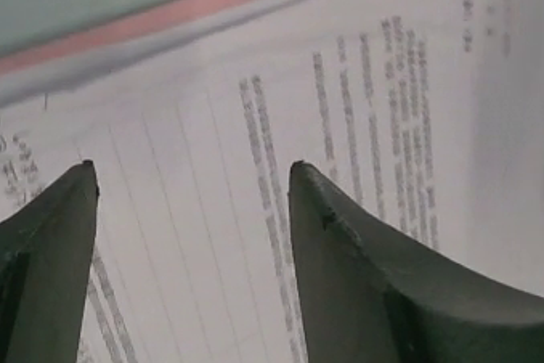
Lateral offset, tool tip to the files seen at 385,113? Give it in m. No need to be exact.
Right by 0.07 m.
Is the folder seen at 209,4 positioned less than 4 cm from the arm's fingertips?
No.
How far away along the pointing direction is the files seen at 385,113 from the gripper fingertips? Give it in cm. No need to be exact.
6 cm.
